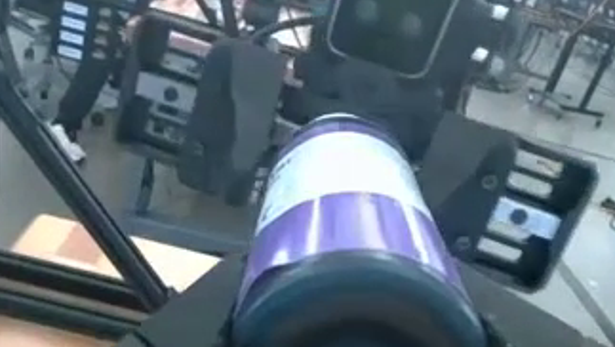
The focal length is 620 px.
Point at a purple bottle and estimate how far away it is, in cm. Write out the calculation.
Pixel: (357, 325)
Endpoints: (237, 300), (469, 300)
Size in the image = 469 - 237 = 232 px
Real size ≈ 3.0 cm
Depth = focal length × real size / size in the image = 620 × 3.0 / 232 = 8.0 cm
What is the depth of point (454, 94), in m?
0.249
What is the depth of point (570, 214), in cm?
23.5
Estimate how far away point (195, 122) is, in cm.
22.8
